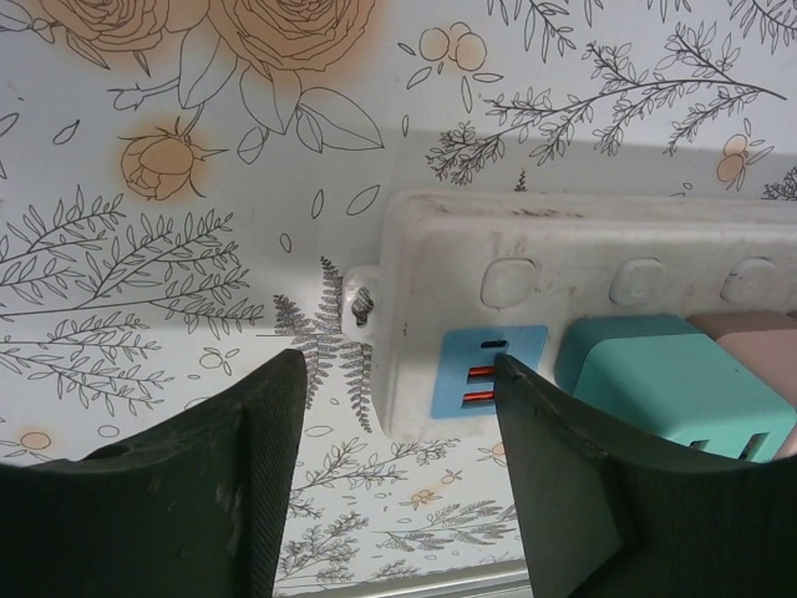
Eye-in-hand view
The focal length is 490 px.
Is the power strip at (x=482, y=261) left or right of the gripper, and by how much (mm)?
22 millimeters to the right
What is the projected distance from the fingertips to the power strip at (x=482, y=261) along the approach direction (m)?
0.010 meters
